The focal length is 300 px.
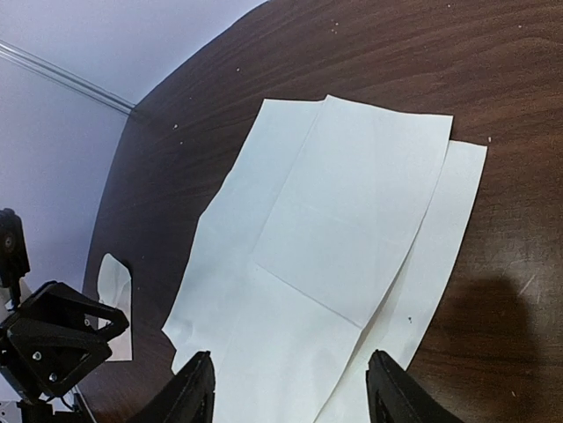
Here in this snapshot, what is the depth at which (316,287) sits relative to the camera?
0.180 meters

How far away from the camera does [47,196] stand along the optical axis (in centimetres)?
56.1

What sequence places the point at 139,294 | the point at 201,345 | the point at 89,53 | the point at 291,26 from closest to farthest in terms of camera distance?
the point at 201,345
the point at 291,26
the point at 139,294
the point at 89,53

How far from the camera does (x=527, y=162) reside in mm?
116

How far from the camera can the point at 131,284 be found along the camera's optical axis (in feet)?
1.204

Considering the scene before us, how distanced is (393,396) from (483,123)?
0.478 ft

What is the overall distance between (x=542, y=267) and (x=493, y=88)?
104 mm

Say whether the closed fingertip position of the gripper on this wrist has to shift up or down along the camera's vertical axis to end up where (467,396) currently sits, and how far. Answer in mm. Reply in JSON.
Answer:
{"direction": "down", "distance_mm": 34}

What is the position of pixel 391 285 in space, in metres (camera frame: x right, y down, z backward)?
(0.056, 0.041, -0.150)

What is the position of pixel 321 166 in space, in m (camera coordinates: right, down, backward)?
(0.025, -0.030, -0.206)

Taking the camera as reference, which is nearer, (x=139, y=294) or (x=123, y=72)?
(x=139, y=294)

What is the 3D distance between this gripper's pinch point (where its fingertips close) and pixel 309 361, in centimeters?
8.4

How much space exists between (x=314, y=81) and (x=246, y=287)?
17.8 cm

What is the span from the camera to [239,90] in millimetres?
319

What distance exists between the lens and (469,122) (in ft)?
0.470

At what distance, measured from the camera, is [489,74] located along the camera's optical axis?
0.139 meters

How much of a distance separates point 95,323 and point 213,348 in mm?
362

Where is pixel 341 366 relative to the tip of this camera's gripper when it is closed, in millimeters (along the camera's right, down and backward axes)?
(30, 34, -59)

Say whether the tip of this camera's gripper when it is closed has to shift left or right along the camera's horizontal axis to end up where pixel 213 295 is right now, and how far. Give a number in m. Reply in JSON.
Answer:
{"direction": "left", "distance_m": 0.063}

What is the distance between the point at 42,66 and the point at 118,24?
1.015 feet

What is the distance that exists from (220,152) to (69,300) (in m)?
0.204

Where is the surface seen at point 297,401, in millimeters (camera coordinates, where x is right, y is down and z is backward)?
(8, 120, -160)

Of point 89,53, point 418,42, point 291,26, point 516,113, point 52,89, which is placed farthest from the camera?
point 52,89

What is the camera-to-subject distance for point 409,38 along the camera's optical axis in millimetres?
186

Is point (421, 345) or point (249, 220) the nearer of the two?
point (421, 345)

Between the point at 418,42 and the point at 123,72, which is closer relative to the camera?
the point at 418,42

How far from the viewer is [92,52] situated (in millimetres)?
516
